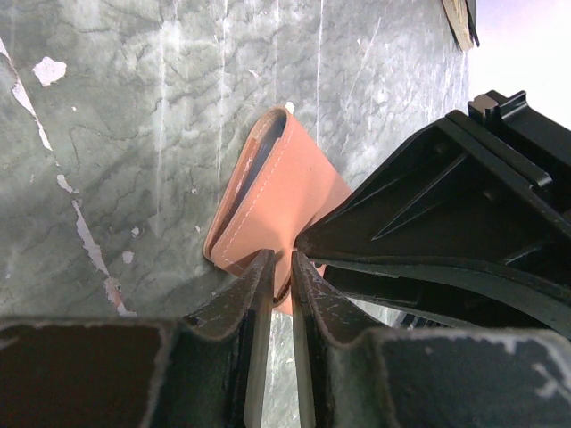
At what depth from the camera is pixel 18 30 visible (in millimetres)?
91

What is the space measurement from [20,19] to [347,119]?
0.598ft

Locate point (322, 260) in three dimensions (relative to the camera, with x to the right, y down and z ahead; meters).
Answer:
(0.016, 0.019, 0.149)

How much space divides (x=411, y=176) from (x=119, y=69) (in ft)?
0.378

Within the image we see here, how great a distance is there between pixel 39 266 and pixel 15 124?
0.039 meters

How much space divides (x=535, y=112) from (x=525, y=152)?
14 millimetres

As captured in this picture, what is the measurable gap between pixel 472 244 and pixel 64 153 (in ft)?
0.432

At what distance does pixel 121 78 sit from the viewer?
0.370ft

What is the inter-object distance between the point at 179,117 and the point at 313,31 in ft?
0.359

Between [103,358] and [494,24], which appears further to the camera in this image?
[494,24]

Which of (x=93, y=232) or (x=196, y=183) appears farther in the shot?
(x=196, y=183)

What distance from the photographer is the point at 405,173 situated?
14.6 centimetres

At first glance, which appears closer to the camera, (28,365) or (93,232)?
(28,365)

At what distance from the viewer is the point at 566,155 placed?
4.21 inches

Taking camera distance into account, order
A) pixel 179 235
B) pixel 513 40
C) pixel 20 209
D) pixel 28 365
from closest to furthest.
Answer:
pixel 28 365 → pixel 20 209 → pixel 179 235 → pixel 513 40

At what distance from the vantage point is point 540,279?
91mm

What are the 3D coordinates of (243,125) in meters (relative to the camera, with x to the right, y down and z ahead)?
(-0.019, -0.041, 0.158)

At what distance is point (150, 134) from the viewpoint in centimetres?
12.2

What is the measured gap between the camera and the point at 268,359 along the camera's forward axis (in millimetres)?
184

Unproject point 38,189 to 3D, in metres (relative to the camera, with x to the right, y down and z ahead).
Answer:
(-0.069, -0.007, 0.097)

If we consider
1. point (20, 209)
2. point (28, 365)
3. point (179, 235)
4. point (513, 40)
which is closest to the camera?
point (28, 365)

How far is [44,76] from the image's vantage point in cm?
9.6

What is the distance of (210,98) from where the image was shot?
142 mm
